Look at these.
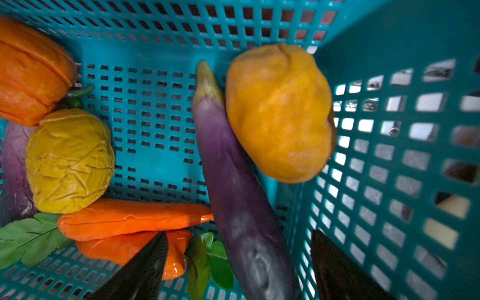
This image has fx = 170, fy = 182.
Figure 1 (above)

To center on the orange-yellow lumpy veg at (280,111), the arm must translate right.
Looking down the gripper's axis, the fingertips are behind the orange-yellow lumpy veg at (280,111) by three centimetres.
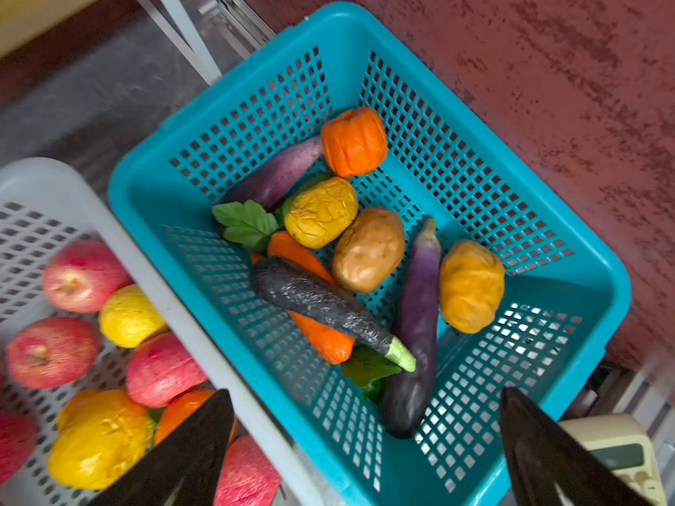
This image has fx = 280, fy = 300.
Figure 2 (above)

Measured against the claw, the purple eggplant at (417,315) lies right.
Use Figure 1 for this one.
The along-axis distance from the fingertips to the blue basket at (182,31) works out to eight centimetres.
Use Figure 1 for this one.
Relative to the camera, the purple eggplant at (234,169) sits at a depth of twelve centimetres.
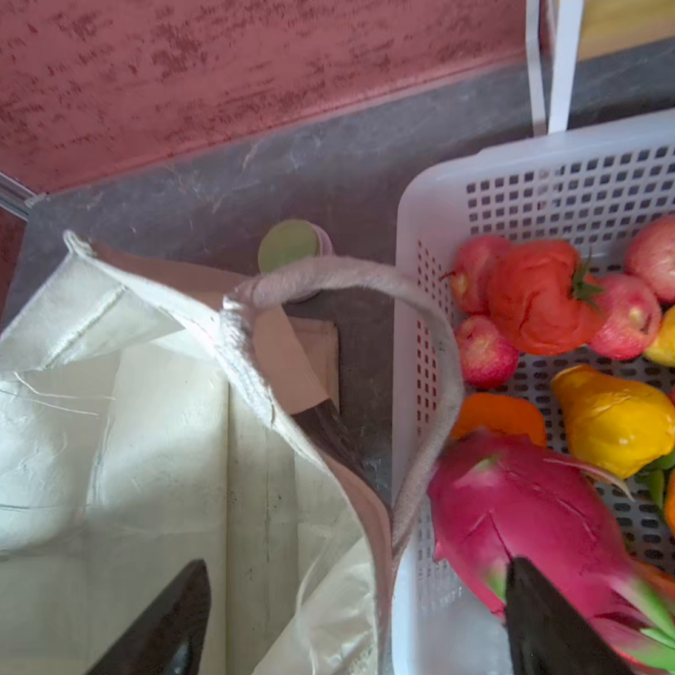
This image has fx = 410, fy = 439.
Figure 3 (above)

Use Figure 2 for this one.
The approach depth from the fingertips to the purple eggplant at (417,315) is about fifteen centimetres.
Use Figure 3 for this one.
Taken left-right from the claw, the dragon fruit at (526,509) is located nine centimetres right.
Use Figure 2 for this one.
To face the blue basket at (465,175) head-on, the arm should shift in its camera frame up.
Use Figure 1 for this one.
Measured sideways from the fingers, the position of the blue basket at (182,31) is four centimetres left.
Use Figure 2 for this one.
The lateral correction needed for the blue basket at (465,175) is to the right.
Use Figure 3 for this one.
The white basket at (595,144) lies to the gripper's right.
